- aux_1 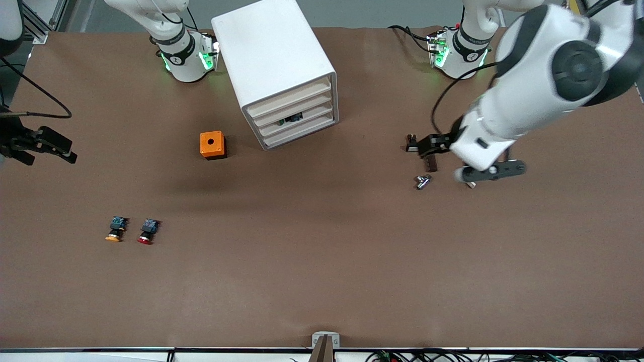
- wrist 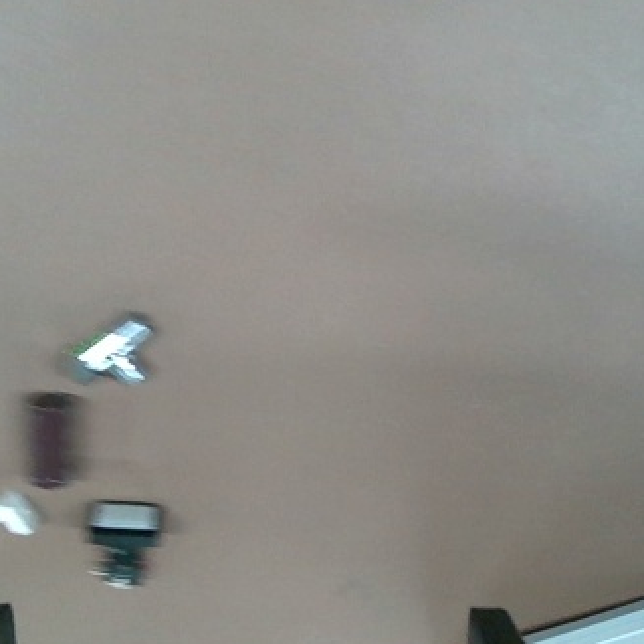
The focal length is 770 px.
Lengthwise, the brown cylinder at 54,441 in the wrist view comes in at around 7 cm.
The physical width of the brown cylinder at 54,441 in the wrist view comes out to 4 cm.
